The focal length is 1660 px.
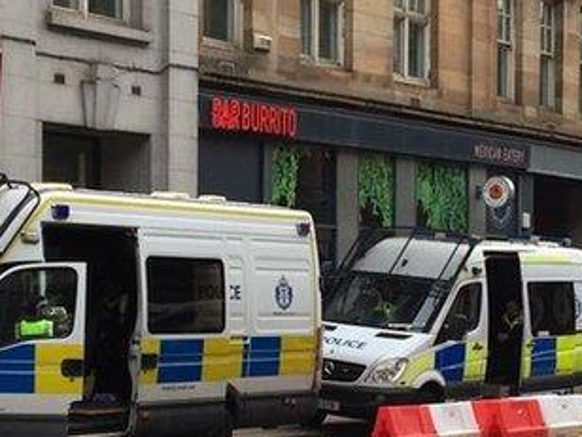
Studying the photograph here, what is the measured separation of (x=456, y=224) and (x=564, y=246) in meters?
6.84

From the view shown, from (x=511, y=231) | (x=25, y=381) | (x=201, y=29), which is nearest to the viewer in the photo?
(x=25, y=381)

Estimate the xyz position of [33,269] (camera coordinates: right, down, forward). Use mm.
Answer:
(-2421, 487, 15870)

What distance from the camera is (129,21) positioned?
2448cm

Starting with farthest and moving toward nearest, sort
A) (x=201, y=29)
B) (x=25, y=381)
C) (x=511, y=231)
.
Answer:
(x=511, y=231), (x=201, y=29), (x=25, y=381)

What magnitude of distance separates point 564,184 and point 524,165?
349 centimetres

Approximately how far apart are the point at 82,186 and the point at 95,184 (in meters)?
0.26

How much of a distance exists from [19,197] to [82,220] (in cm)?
66

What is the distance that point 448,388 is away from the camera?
21665 millimetres

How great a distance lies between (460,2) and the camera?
31546 millimetres

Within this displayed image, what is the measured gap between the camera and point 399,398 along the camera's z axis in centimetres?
2077

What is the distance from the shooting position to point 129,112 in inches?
954

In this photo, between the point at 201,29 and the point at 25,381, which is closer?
the point at 25,381

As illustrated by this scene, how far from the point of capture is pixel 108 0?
24.5m

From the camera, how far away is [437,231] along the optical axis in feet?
74.7

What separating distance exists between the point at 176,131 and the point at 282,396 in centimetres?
693

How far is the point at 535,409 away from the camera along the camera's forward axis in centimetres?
2064

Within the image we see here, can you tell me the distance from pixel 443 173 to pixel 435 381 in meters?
10.2

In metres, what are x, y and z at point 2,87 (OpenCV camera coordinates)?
(-3.75, -1.70, 22.20)

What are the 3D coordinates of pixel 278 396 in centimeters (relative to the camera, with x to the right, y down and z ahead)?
(-14, 201, 1881)

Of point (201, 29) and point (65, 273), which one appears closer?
point (65, 273)

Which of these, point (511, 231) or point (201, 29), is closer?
point (201, 29)

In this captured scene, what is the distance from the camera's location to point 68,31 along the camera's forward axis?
76.5ft
